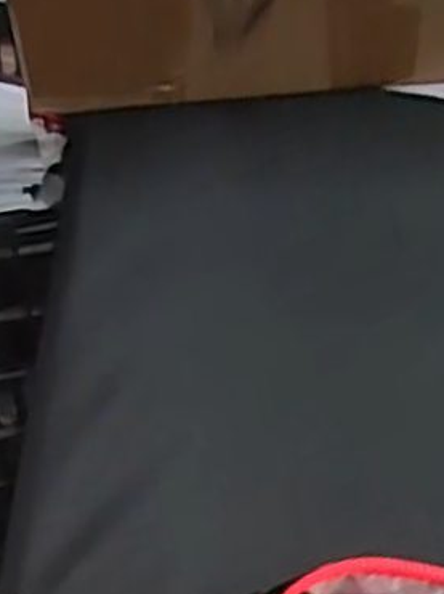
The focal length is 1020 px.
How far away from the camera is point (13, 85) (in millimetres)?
945

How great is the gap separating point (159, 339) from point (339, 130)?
8.28 inches

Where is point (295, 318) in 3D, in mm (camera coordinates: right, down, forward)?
(36, 10, 490)

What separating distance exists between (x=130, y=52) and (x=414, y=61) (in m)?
0.178

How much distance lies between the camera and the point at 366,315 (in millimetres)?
491

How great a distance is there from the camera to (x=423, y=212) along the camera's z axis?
1.744ft

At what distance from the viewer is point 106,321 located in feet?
1.535

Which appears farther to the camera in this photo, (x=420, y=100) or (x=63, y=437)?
(x=420, y=100)

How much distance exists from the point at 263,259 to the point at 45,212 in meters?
0.194

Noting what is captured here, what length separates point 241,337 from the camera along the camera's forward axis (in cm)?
48.4

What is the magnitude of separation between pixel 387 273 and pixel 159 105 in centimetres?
21.9

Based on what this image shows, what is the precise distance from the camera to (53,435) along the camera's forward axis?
41.1 centimetres

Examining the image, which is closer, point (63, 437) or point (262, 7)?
point (63, 437)

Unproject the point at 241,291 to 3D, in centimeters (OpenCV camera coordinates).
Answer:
(1.0, -0.3, 49.8)

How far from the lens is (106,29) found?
62.3 centimetres

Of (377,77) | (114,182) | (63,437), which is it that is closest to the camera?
(63,437)

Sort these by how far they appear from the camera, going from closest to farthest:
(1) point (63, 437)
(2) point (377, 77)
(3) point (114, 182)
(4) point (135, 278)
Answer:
1. (1) point (63, 437)
2. (4) point (135, 278)
3. (3) point (114, 182)
4. (2) point (377, 77)

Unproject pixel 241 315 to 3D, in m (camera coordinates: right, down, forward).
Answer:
(0.009, 0.009, 0.492)

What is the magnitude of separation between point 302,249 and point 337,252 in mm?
18

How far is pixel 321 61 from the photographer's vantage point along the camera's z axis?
25.17 inches

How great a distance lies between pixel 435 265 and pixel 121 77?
24.4 centimetres

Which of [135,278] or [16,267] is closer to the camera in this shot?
[135,278]

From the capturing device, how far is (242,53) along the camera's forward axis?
63.1 centimetres
